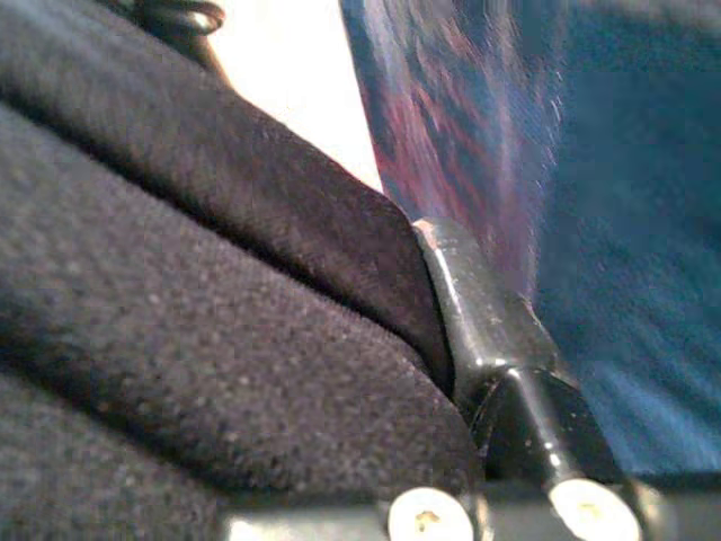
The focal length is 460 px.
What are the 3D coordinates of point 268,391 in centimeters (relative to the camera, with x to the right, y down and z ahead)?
(-1.3, 1.8, 6.5)

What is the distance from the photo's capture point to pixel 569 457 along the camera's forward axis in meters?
0.071

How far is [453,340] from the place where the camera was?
6.6cm

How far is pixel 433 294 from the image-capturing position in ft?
0.233

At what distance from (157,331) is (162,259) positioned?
0.011 m

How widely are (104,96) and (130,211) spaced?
2.0cm

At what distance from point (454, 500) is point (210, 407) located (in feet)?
0.116

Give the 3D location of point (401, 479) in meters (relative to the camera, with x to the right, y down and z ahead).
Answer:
(0.006, 0.032, 0.068)

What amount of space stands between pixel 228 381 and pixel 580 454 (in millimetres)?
56

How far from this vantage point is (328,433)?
0.219 feet

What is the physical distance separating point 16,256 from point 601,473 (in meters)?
0.088

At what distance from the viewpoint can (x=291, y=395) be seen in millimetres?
67

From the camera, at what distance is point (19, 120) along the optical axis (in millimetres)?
67

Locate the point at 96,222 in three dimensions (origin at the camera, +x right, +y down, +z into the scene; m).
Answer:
(-0.038, -0.006, 0.064)

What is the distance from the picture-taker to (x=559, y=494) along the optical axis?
63mm

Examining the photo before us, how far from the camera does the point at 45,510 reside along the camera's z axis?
5.3 cm

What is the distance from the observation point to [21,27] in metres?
0.070
